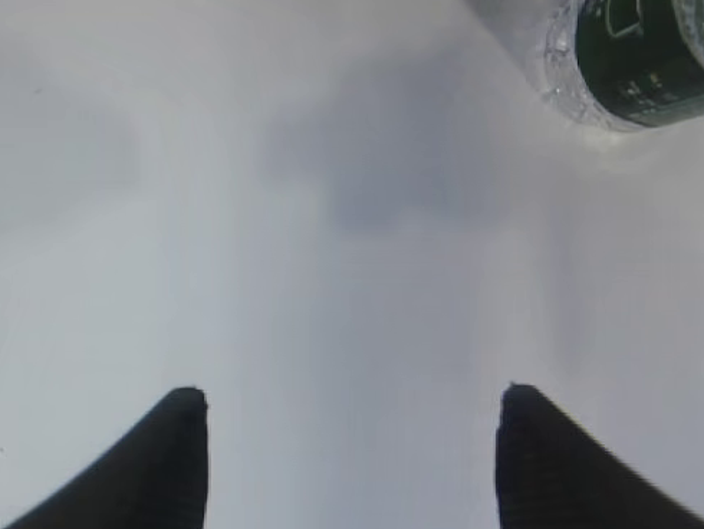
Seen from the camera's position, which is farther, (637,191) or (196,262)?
(637,191)

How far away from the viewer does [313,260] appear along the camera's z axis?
251 mm

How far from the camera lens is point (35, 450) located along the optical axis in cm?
23.6

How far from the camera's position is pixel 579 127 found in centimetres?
26.8

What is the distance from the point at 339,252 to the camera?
25.2 centimetres

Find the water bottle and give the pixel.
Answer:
(677, 26)

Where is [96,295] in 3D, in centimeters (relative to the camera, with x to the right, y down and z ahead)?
(-8.5, 1.0, 23.7)

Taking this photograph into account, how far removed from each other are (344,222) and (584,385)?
0.113 metres

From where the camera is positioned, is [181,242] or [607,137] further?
[607,137]

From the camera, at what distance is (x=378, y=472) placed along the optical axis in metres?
0.260

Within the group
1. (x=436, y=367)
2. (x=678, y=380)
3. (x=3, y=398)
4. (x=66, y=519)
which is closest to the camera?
(x=66, y=519)

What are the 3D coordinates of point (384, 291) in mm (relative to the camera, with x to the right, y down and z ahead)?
(12, 10, 257)

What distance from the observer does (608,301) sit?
0.903ft

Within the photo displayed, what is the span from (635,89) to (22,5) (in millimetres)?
196

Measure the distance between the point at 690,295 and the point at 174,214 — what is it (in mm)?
200

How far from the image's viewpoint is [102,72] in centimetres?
23.3

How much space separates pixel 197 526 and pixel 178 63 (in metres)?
0.169

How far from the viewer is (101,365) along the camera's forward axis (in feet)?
0.782
